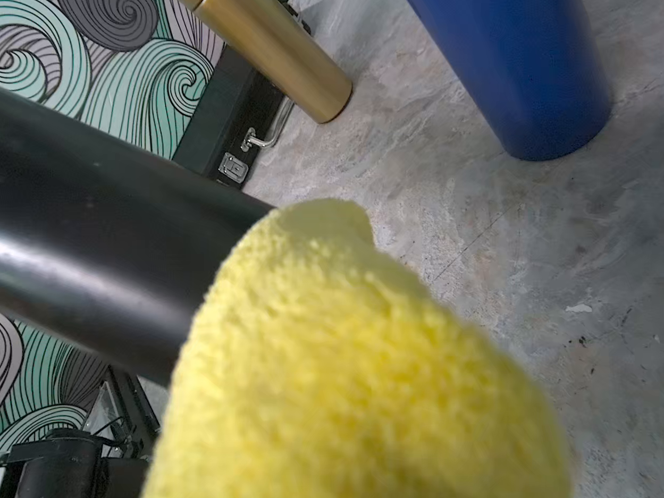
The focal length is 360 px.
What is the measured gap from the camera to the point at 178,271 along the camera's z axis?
7.4 centimetres

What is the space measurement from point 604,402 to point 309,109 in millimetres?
363

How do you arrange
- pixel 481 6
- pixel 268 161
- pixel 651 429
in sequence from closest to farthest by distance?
1. pixel 481 6
2. pixel 651 429
3. pixel 268 161

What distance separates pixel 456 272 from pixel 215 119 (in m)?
0.433

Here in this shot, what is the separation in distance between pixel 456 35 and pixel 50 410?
2.597ft

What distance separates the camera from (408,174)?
34.2cm

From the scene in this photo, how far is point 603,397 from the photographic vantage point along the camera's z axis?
210 millimetres

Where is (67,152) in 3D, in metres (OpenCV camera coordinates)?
(-0.066, -0.022, 0.080)

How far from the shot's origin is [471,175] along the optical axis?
0.993 feet

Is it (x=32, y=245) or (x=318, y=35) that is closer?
(x=32, y=245)

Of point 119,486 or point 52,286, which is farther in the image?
point 119,486

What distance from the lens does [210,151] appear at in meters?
0.508

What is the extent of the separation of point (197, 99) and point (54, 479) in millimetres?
600

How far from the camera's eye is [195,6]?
0.319 meters

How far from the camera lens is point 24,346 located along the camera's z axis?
544 mm

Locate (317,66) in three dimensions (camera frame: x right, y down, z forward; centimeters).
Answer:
(-1.8, -19.3, 40.0)

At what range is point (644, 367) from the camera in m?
0.205

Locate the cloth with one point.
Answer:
(354,399)
